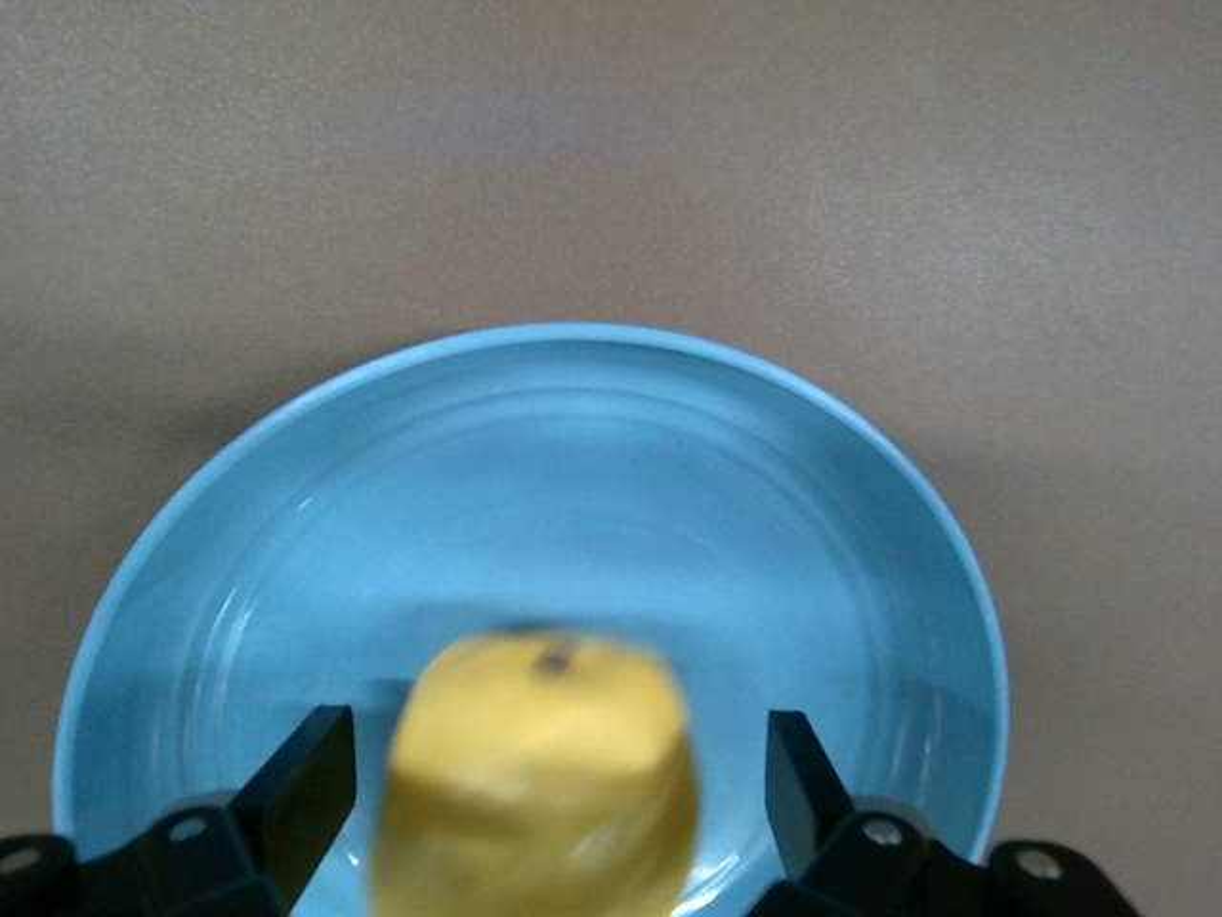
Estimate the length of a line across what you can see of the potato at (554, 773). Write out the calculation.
Physical size ≈ 6.3 cm
Endpoints: (386, 773), (695, 773)
Apparent size = 695 − 386 = 309 px
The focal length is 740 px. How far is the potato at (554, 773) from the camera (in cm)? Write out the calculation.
Distance from the camera = focal length × physical size ÷ apparent size = 740 × 6.3 ÷ 309 = 15.1 cm
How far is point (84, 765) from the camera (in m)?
0.138
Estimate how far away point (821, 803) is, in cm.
11.6
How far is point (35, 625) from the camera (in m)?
0.150
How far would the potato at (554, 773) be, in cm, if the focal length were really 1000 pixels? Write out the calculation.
Distance from the camera = focal length × physical size ÷ apparent size = 1000 × 6.3 ÷ 309 = 20.4 cm
